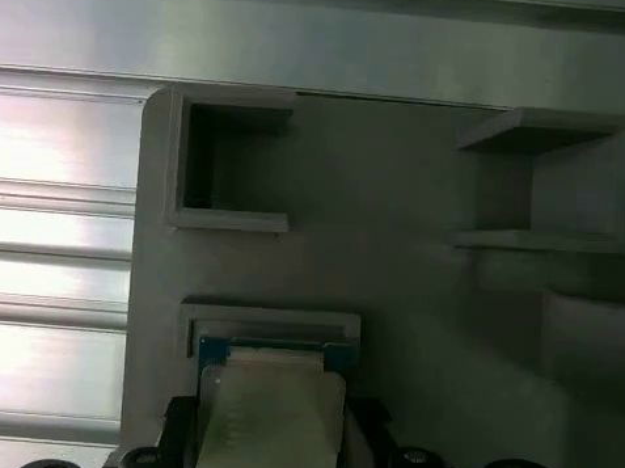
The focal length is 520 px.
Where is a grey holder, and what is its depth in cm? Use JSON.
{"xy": [557, 171], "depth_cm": 16.1}
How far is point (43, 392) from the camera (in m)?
0.179
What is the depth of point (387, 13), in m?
0.183
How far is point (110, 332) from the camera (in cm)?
17.9
